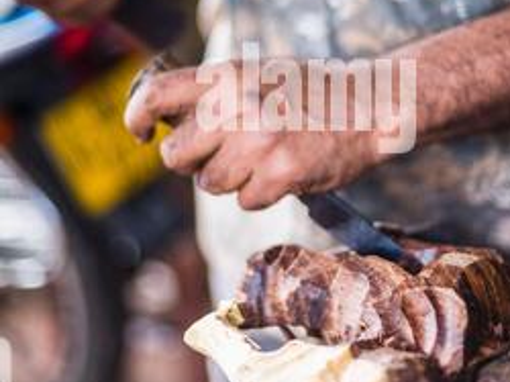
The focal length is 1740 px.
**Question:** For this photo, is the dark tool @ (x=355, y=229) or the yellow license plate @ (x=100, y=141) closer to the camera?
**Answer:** the dark tool

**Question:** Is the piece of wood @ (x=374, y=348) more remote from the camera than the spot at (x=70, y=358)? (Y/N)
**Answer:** N

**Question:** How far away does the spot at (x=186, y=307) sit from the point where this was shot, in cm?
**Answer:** 191.5 cm

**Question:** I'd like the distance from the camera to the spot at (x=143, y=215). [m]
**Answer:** 1.766 m

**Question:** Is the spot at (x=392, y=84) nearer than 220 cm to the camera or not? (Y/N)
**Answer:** Y

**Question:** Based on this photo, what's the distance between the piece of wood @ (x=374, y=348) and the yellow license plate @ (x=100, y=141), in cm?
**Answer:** 92.3 cm

